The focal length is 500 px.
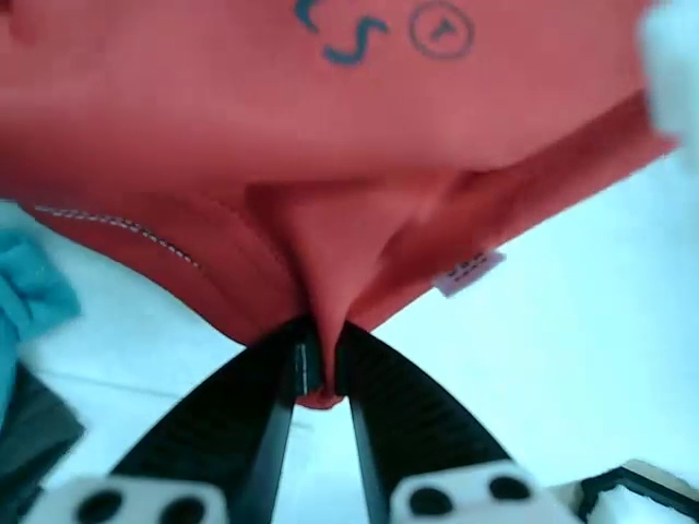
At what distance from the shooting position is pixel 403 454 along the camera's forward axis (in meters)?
0.086

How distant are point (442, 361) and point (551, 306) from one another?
39mm

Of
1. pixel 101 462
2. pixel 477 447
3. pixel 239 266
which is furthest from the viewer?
pixel 101 462

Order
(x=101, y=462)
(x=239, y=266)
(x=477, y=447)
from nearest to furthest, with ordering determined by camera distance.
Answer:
(x=477, y=447) → (x=239, y=266) → (x=101, y=462)

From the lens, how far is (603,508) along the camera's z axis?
20.1 cm

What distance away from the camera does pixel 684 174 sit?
0.448ft

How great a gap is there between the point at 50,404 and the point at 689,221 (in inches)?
7.77

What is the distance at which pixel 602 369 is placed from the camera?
0.174 metres

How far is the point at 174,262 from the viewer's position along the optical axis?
123mm

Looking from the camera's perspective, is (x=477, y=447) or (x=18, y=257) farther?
(x=18, y=257)

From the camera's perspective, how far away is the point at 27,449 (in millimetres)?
142

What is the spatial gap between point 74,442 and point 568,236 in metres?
0.164

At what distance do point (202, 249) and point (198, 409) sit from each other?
4.1 centimetres

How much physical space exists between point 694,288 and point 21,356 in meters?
0.211

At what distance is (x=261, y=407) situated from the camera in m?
0.097

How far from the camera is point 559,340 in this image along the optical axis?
16.6 centimetres

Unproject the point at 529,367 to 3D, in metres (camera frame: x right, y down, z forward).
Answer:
(0.065, 0.038, 0.171)

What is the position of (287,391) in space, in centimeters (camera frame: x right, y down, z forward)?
(-1.1, 3.0, 11.1)

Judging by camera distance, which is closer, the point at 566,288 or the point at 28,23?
the point at 28,23

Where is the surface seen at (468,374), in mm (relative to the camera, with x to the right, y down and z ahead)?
(45, 41, 170)

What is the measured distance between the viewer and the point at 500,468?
0.262 feet

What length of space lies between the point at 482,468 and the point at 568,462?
0.142 metres
